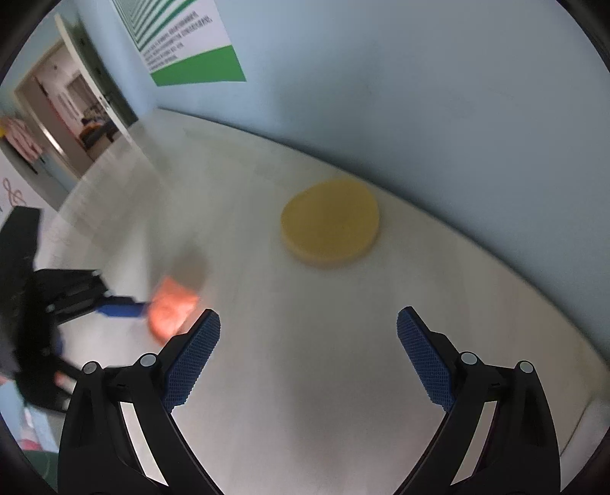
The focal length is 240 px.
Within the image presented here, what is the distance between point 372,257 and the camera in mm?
174

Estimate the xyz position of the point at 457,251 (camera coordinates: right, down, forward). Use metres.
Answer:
(0.120, 0.003, 0.160)

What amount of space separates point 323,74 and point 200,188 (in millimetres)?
198

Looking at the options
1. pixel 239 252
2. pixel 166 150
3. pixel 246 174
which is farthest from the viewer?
pixel 166 150

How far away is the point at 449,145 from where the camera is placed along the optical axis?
4.41 inches

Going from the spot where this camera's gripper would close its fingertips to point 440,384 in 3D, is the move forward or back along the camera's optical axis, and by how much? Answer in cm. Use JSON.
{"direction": "back", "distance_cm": 6.7}

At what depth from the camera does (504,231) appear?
122 mm

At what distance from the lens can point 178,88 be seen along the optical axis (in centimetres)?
32.0

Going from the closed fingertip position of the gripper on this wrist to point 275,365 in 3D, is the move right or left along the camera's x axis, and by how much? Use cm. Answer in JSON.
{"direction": "left", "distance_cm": 2.4}

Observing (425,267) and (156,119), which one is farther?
(156,119)

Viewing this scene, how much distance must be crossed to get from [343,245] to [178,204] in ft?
0.70

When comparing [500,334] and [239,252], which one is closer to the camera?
[500,334]

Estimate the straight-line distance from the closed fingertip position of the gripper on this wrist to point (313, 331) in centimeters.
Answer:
3.4

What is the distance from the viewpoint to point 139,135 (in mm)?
474

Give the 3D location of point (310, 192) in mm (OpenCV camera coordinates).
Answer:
(2, -50, 205)

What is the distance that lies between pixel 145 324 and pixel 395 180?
269 millimetres

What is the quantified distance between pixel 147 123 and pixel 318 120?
0.66 m

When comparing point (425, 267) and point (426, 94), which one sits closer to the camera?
point (426, 94)

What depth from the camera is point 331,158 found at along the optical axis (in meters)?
0.22

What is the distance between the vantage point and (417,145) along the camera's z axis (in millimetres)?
131

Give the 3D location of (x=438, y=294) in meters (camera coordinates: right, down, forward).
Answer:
(0.094, 0.034, 0.148)

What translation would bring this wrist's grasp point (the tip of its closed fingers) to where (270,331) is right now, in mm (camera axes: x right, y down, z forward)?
(-29, 24, 32)

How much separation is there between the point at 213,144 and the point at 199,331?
310 mm

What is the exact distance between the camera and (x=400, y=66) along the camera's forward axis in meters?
0.09

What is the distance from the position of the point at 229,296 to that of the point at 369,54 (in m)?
0.20

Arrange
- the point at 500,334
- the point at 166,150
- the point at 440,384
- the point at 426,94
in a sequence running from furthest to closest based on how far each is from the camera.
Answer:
the point at 166,150
the point at 500,334
the point at 426,94
the point at 440,384

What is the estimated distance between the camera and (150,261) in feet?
0.73
